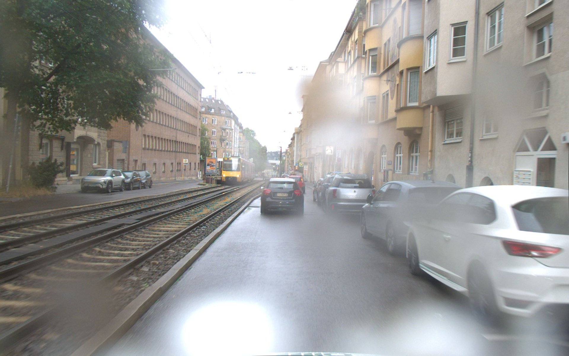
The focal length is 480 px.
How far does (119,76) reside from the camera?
21.9 meters

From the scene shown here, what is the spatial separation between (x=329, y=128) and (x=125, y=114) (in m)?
43.2

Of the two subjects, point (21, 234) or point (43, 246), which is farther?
point (21, 234)

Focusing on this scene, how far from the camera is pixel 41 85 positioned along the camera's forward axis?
2366 cm

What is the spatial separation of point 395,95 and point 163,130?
44.3 metres

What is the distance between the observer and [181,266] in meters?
7.56

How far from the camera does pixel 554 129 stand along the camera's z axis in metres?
12.0

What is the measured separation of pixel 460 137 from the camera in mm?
18443

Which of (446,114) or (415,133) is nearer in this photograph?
(446,114)

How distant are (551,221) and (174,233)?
10.0m

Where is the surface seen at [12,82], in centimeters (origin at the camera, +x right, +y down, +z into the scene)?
(-1290, -411, 2228)

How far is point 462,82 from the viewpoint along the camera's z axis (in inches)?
676

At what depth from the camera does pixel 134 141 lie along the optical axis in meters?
53.0

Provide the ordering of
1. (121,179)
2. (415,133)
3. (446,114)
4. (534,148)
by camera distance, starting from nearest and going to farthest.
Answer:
1. (534,148)
2. (446,114)
3. (415,133)
4. (121,179)

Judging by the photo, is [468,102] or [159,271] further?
[468,102]

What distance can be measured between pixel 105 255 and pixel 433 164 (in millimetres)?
15787

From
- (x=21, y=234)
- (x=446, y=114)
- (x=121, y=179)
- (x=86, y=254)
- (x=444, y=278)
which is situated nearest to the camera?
(x=444, y=278)

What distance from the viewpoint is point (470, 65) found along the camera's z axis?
1697 cm

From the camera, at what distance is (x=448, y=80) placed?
17529 mm

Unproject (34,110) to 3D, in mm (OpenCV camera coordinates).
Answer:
(-13414, -3229, 25196)

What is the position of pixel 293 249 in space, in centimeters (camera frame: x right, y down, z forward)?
(9, 149, 1002)

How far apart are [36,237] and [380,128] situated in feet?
84.2

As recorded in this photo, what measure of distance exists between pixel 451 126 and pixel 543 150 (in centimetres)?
749
